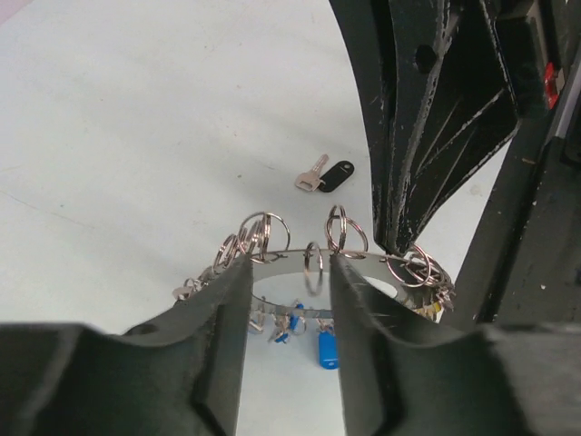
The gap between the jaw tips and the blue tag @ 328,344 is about 18.9 cm.
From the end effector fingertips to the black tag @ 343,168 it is 26.1 cm.
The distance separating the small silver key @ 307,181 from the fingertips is 24.8 cm.
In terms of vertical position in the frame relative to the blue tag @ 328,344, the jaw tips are further up.
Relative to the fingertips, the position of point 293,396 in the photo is lower.
